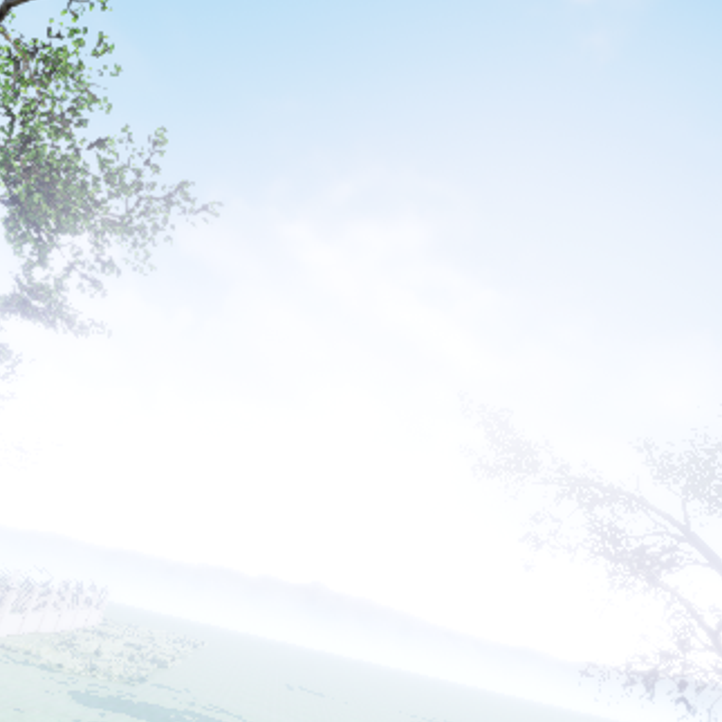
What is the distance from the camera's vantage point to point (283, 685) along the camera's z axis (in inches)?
1709

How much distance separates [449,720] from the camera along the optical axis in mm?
44091

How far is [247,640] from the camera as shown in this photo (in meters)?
75.7

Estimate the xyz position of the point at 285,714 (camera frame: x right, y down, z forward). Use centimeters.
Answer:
(-309, 1625, 3243)

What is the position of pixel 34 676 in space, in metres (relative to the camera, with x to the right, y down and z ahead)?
(-11.57, 11.79, 27.82)

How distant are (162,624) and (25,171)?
157 ft

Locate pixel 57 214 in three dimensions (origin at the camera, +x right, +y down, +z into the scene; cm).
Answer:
(-1393, -669, 3783)

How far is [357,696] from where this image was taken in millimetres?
46380

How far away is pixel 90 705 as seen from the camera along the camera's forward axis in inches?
960

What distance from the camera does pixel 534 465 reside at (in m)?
21.6

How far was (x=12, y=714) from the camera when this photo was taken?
67.5 ft

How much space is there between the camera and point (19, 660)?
100.0 feet

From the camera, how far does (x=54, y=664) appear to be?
1247 inches
